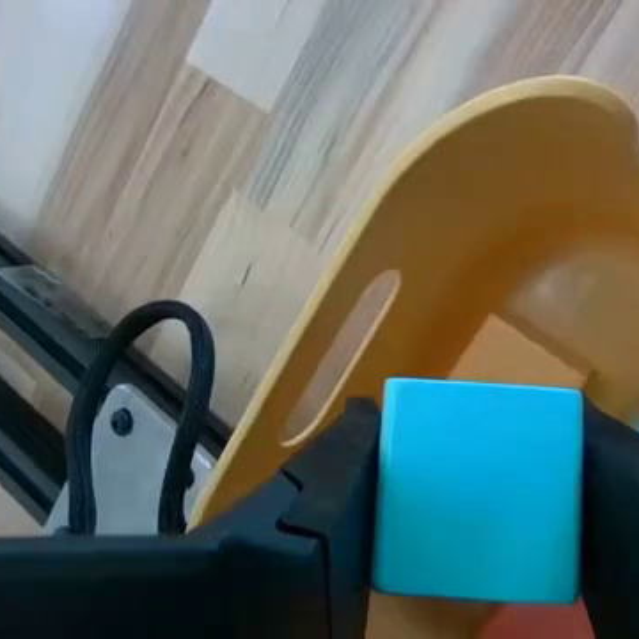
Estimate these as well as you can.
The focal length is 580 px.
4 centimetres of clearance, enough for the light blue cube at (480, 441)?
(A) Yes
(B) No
(A) Yes
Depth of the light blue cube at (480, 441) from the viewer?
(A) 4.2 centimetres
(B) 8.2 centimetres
(B) 8.2 centimetres
